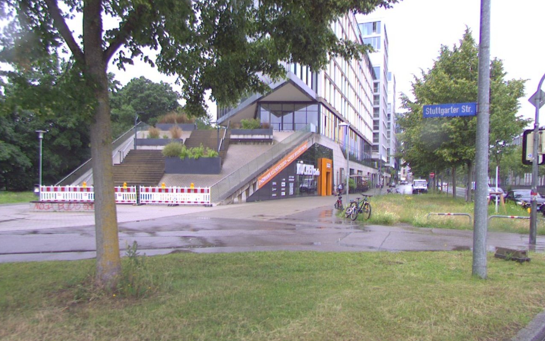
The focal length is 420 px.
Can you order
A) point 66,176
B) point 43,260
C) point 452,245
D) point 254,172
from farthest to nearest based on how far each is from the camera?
point 66,176 > point 254,172 > point 452,245 > point 43,260

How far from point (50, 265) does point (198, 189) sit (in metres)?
16.9

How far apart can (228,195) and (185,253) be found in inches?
692

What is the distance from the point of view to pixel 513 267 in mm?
7750

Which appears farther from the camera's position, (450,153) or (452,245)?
(450,153)

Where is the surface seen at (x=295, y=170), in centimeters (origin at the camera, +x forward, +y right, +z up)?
(3801, 202, 2)

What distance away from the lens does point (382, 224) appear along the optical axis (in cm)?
1602

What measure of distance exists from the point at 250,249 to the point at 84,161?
47.6 m

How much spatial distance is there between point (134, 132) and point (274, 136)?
43.2 ft

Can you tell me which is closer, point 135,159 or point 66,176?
point 135,159

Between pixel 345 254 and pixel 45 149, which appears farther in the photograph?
pixel 45 149

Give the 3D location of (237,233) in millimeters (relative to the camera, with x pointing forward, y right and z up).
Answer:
(12434, -1034, -1787)

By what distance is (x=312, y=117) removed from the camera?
1860 inches

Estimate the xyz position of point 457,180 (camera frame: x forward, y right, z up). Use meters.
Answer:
(38.23, 16.25, -0.90)

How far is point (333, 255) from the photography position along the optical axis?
8940 mm

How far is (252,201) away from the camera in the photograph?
28841mm

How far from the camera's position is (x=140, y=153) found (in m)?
33.8

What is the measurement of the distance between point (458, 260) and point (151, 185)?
21.5 metres

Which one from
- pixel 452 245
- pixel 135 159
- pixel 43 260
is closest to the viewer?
pixel 43 260

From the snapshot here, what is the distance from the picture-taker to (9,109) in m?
4.89

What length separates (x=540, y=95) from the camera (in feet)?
40.4

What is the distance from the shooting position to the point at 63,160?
48633 millimetres

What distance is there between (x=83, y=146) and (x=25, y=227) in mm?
43892
